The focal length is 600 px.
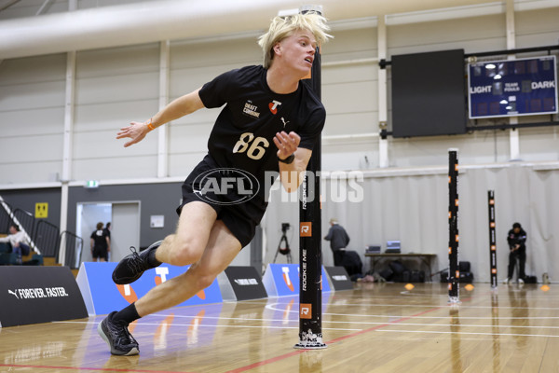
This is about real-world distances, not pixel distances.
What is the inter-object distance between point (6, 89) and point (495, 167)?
53.7 ft

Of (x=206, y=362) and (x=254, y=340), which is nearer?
(x=206, y=362)

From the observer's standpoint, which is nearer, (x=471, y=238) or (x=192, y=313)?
(x=192, y=313)

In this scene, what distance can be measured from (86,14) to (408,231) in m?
11.1

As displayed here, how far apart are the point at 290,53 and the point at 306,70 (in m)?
0.13

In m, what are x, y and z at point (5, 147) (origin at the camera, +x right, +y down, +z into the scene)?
(-9.49, -1.34, 20.80)

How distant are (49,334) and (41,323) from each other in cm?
91

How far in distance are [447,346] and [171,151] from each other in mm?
16130

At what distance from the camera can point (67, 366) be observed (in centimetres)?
298

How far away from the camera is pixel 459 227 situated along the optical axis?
643 inches

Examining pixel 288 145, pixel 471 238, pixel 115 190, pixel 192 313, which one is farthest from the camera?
pixel 115 190

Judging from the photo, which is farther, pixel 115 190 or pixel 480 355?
pixel 115 190

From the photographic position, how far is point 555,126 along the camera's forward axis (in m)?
15.8

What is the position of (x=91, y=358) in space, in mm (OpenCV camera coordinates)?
(-1005, 920, 3219)

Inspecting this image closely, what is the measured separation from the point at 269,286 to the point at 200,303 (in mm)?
2177

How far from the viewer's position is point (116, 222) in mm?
19516

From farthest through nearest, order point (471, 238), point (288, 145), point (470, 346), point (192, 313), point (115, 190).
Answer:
point (115, 190)
point (471, 238)
point (192, 313)
point (470, 346)
point (288, 145)

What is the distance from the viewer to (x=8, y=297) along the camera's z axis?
4.96 metres

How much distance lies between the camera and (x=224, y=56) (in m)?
19.0

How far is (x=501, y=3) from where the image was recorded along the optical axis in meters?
16.7

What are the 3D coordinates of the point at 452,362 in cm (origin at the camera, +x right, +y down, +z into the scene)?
(89, 91, 311)

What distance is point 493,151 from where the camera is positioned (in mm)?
16328

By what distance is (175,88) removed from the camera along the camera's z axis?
19.3m
